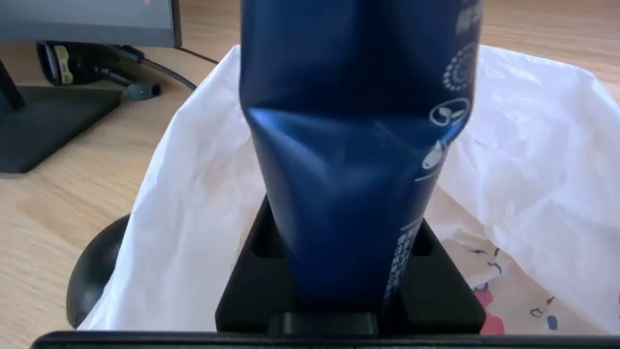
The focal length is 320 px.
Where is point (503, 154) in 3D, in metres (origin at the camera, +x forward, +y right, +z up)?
(0.175, 0.106, 0.010)

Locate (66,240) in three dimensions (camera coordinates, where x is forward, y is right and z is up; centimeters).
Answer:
(23.0, -17.5, -4.9)

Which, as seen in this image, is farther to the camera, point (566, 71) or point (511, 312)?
point (511, 312)

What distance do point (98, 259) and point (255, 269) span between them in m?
0.16

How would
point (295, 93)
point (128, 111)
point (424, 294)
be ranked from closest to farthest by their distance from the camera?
point (295, 93) → point (424, 294) → point (128, 111)

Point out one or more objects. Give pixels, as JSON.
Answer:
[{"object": "bag", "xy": [194, 213]}, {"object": "tube", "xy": [363, 166]}]

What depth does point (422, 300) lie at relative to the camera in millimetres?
69

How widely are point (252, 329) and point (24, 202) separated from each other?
296mm

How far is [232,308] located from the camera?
67 mm

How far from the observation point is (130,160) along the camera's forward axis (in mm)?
315

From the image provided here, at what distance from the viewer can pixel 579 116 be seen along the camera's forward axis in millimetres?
148

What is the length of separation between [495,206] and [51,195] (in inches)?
13.31

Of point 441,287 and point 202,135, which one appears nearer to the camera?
point 441,287

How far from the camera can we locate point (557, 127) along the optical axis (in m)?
0.16

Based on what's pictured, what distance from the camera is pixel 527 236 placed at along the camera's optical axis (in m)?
0.19

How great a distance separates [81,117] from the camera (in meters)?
0.36

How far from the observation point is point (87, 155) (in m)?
0.32

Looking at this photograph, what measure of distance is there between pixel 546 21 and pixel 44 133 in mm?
493
